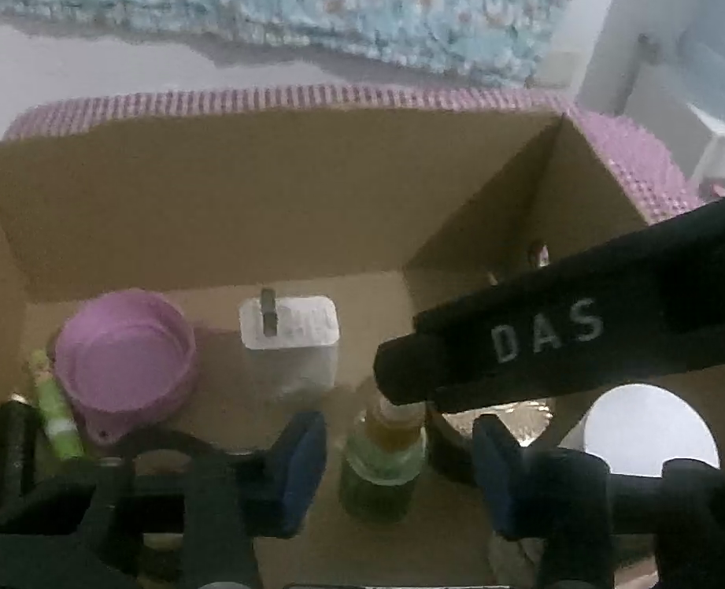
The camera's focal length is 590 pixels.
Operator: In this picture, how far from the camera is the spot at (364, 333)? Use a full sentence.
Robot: Seen from the camera, the spot at (364, 333) lies at a depth of 32.1 cm.
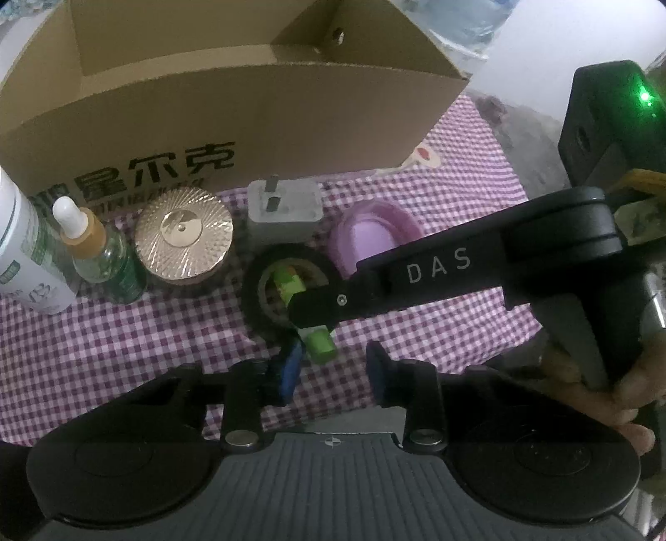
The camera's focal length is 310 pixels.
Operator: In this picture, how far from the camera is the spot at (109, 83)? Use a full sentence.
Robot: Seen from the camera, the spot at (109, 83) lies at a depth of 20.2 cm.
